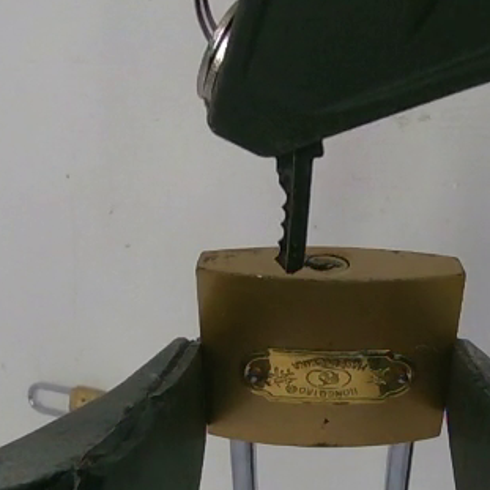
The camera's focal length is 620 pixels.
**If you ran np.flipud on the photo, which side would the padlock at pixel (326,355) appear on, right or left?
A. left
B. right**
B. right

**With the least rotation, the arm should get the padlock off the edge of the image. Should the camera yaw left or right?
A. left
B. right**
A. left

